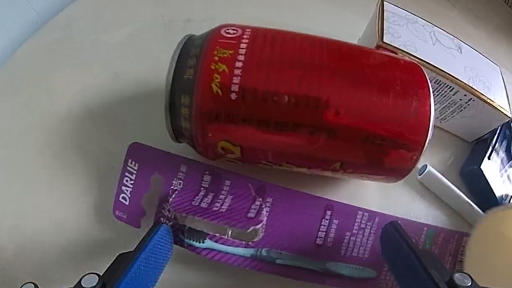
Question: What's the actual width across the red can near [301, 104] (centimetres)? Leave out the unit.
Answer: 5.0

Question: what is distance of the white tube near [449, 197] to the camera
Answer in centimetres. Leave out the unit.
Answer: 13.7

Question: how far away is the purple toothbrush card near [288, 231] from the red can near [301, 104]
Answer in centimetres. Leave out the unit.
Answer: 5.9

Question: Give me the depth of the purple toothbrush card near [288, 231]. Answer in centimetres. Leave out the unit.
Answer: 11.3

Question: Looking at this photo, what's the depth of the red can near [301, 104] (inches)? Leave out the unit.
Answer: 3.2

